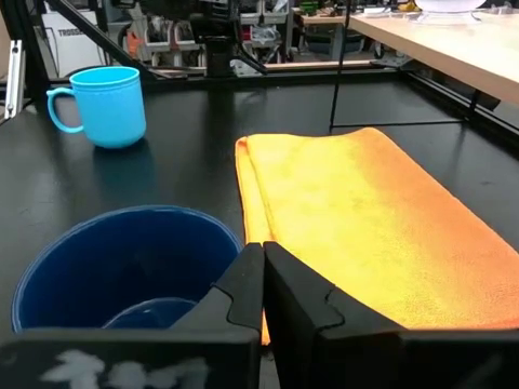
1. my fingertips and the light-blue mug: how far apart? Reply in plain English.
From the end effector fingertips to the light-blue mug it is 15.2 inches.
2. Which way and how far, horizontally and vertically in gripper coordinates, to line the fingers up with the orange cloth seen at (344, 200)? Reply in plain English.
To line the gripper up with the orange cloth seen at (344, 200) in its own frame, it should move 4.2 inches to the right and 2.8 inches down.
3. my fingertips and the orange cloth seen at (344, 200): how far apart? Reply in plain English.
From the end effector fingertips to the orange cloth seen at (344, 200) it is 10.3 inches.
